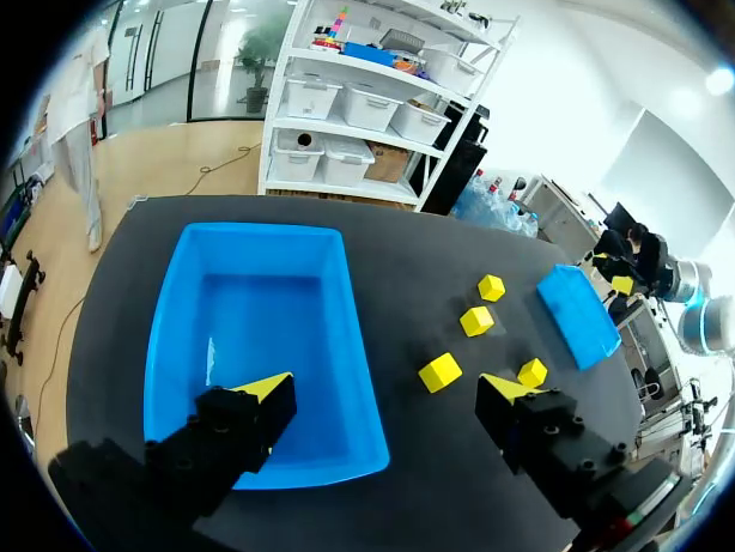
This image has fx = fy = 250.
(1) How far back from the lens is the point at 303,247, in cm? Roughly is fine. Answer in JSON.
Solution: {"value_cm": 26}
(2) Next: the point at 342,363 or the point at 205,131, which is closer to the camera? Answer in JSON.
Solution: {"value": "point at 342,363"}
(3) distance camera the point at 265,242
In cm, please. Roughly is fine. Answer in JSON.
Solution: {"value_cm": 24}
(4) Which one is more in the foreground, the point at 588,394 or the point at 336,285? Answer in JSON.
Solution: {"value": "point at 336,285"}
(5) Find the depth of the point at 509,351. In cm, please. Roughly is fine. Answer in JSON.
Solution: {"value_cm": 32}
(6) How far would I have to move to get from the point at 336,285 to the point at 588,394 in a straight line, in cm? Roughly is fine. Answer in JSON.
Solution: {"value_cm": 52}
